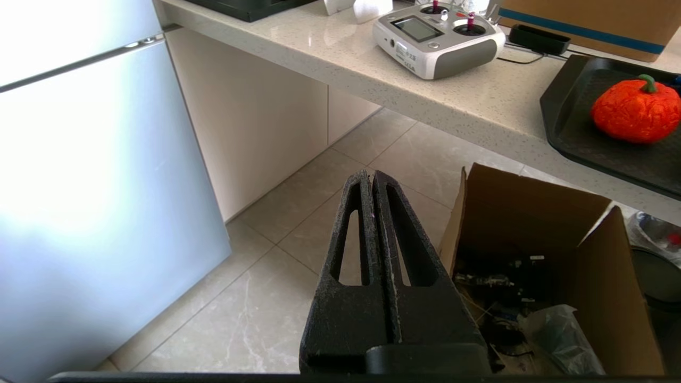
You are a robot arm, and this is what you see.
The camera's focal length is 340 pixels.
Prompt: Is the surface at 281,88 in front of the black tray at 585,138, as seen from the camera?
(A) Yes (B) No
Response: B

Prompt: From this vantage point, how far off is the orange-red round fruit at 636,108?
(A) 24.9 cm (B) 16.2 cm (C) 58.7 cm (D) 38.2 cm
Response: D

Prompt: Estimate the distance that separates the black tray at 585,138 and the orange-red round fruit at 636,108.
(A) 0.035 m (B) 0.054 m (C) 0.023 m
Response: B

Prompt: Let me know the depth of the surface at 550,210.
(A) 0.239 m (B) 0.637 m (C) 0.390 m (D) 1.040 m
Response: D

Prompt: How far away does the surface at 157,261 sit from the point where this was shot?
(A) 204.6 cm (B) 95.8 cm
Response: B

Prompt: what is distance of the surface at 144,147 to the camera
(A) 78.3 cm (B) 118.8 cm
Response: A

